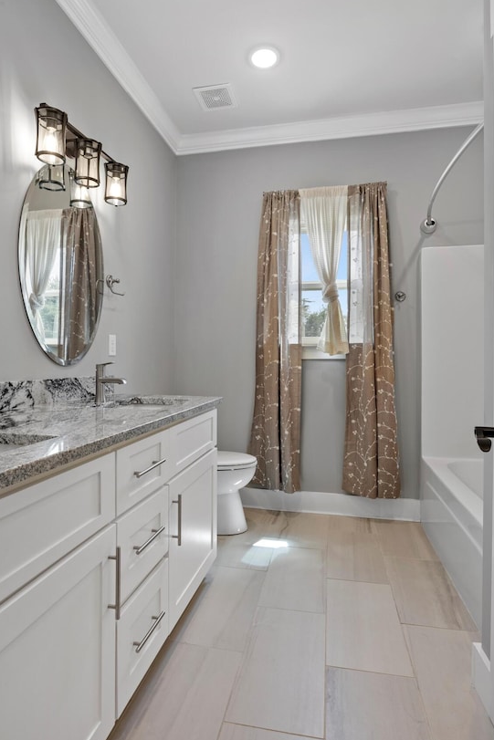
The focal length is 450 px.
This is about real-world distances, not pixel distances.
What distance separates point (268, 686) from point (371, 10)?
9.46 ft

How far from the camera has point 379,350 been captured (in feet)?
9.96

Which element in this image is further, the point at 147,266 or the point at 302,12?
the point at 147,266

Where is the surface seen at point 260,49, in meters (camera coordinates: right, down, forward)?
(0.07, -1.71, 2.40)

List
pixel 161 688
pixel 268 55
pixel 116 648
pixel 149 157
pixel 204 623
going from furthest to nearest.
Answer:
pixel 149 157 → pixel 268 55 → pixel 204 623 → pixel 161 688 → pixel 116 648

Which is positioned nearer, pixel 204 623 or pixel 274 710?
pixel 274 710

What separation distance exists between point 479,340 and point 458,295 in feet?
1.07

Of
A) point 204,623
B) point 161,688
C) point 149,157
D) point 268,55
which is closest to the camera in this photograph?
point 161,688

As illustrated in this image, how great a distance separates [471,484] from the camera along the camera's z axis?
108 inches

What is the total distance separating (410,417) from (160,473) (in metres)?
2.11

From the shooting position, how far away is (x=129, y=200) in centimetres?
264

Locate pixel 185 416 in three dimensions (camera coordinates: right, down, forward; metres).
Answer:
(-0.24, 0.18, 1.75)

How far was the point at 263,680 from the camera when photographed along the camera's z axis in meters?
1.53

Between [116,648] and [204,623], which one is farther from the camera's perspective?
[204,623]

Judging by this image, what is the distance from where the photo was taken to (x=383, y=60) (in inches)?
99.0

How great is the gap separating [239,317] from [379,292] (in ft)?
3.26

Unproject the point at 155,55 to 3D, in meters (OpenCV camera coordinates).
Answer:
(-0.49, -1.70, 2.43)

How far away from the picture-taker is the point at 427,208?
289cm

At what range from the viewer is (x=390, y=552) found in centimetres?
257

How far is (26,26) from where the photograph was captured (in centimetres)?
173

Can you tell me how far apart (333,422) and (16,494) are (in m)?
2.59

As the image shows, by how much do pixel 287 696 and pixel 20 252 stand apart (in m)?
1.80

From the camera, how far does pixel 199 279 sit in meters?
3.40
